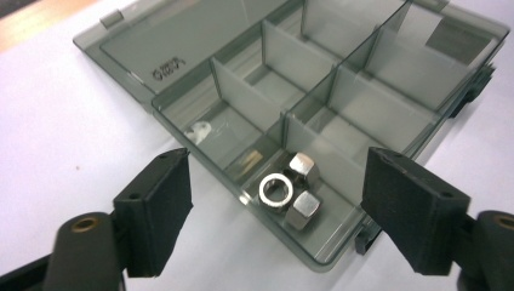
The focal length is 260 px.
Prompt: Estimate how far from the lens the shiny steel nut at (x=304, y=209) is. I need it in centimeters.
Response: around 14.1cm

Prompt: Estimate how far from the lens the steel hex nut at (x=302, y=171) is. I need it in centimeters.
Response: around 15.2cm

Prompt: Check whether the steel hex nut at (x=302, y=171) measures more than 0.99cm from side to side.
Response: yes

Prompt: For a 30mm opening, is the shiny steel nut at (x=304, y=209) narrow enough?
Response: yes

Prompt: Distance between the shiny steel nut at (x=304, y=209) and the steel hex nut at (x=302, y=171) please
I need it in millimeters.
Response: around 22mm

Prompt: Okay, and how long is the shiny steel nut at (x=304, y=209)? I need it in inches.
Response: around 0.8in

